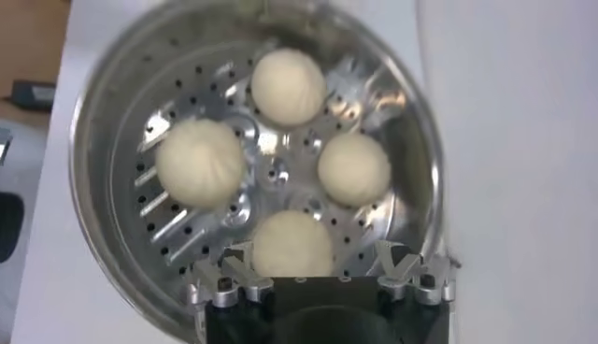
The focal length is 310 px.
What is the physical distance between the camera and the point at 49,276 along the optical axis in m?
0.353

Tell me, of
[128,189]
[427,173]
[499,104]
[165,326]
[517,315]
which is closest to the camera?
[165,326]

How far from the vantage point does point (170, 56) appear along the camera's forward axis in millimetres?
287

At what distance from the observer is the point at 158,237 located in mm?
260

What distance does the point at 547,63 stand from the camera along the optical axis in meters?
0.440

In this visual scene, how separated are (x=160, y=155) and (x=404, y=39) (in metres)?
0.524

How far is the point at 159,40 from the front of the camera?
0.823ft

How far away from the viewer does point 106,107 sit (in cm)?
23.0

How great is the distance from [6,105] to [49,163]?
925 millimetres

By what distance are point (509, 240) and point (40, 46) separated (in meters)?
1.467

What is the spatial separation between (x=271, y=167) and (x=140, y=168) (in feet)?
0.389

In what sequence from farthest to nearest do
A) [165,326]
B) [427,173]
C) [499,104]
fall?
1. [499,104]
2. [427,173]
3. [165,326]

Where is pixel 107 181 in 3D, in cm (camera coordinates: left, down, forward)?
(15.8, 0.3, 25.0)

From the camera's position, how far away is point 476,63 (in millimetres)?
510

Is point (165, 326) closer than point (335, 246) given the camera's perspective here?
Yes

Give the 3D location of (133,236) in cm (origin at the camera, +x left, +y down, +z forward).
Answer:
(13.8, 4.9, 25.2)

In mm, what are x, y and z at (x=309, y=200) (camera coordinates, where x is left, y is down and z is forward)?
(-8, 23, 312)

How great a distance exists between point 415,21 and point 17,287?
1.080 meters

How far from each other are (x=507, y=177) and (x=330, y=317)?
453 millimetres

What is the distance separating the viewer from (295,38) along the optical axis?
0.319 meters

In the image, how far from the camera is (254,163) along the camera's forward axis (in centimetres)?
30.5

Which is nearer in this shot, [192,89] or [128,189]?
[128,189]

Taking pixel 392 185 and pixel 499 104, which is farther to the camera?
pixel 499 104
